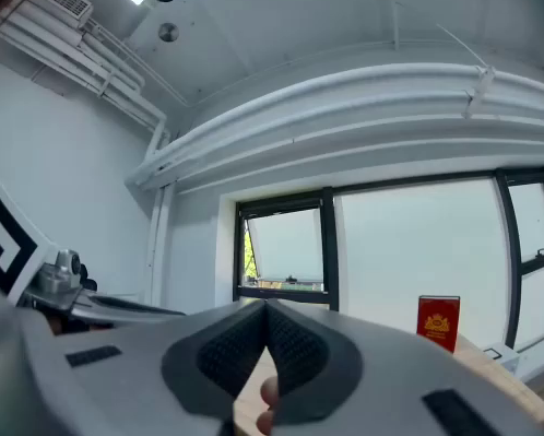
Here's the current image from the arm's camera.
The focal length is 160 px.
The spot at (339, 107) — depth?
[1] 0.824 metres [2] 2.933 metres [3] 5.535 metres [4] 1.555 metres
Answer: [1] 0.824 metres
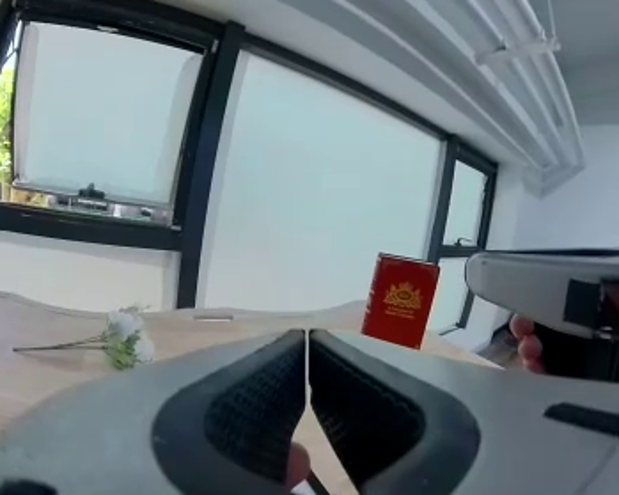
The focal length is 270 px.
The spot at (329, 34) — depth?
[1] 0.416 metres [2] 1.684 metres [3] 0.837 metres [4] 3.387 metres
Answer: [3] 0.837 metres
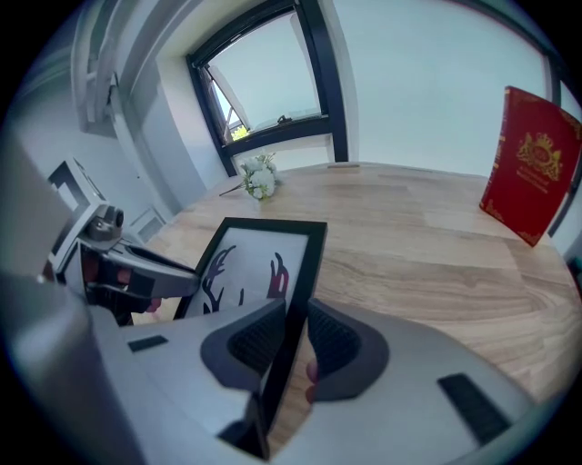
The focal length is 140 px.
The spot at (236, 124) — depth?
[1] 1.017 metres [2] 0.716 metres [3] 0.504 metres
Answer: [1] 1.017 metres
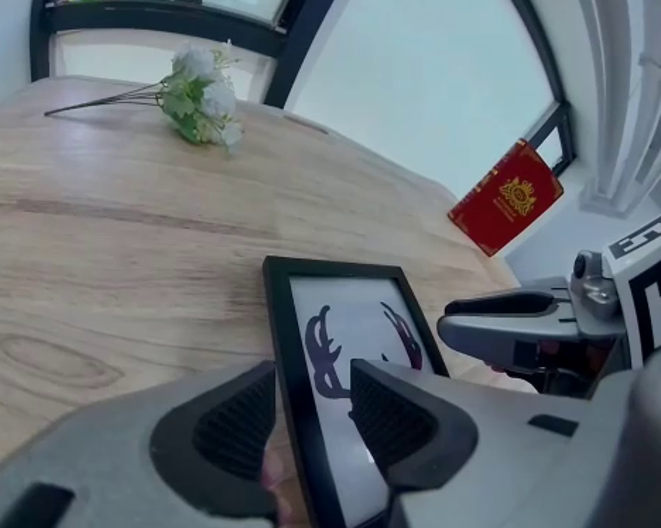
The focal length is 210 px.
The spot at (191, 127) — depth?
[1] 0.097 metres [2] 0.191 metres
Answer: [2] 0.191 metres
